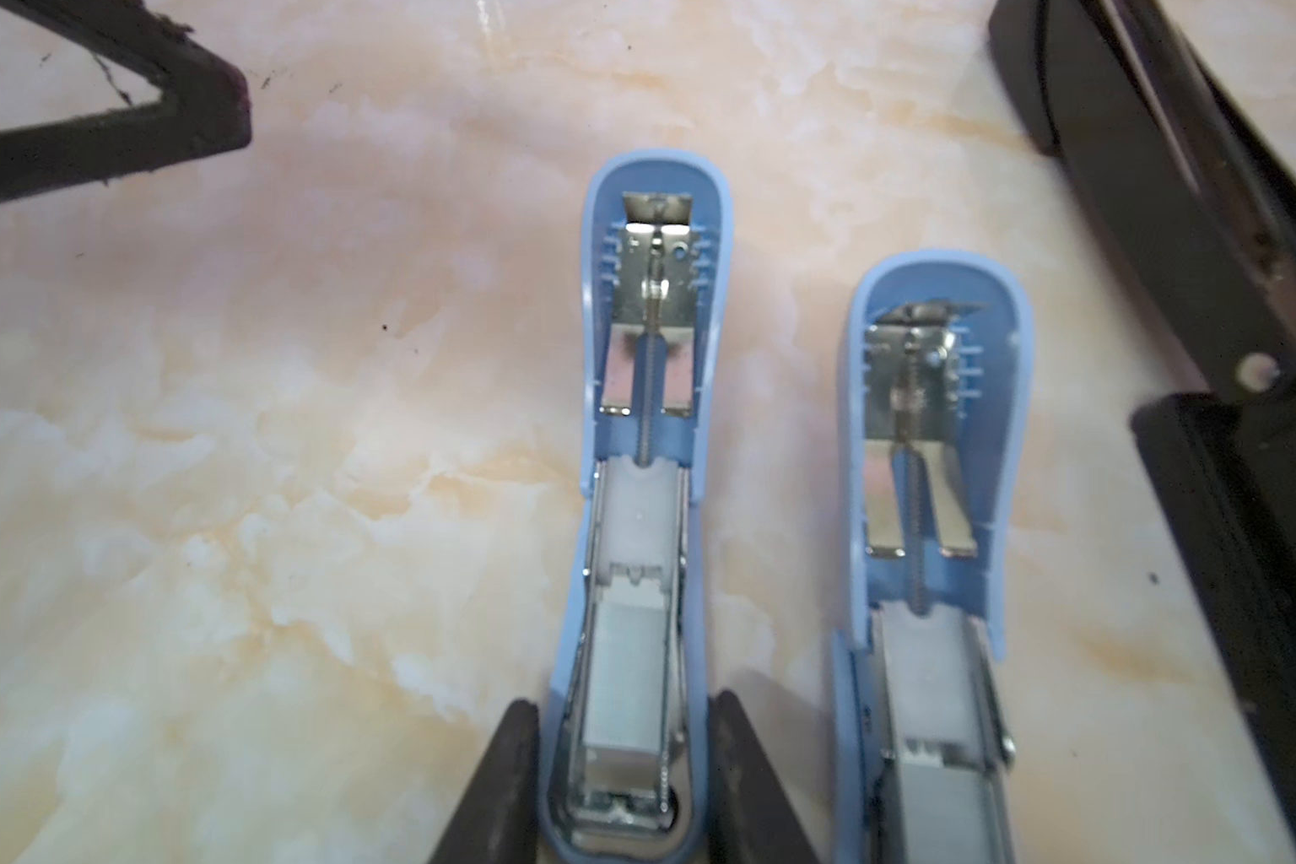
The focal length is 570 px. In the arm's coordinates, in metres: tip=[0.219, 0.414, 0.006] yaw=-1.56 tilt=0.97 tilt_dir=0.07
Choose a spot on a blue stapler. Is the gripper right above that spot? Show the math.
Blue stapler: pixel (624, 735)
Spot straight below the gripper: (611, 731)
Error right in the image ~ 0.003 m
Error up in the image ~ 0.000 m
Image right, in the arm's axes = (cos(yaw), sin(yaw)) = (cos(-1.56), sin(-1.56)) = (0.011, -1.000)
Image up, in the arm's axes = (-sin(yaw), cos(yaw)) = (1.000, 0.011)
Move = error right * image right + error up * image up = 0.003 * (0.011, -1.000) + 0.000 * (1.000, 0.011) = (0.000, -0.003) m
Goal = tip + move = (0.219, 0.414) + (0.000, -0.003) = (0.219, 0.411) m
Length of the move = sqrt(0.000**2 + (-0.003)**2) = 0.003 m
Lined up (within 0.02 m)? 0.003 < 0.02, so yes
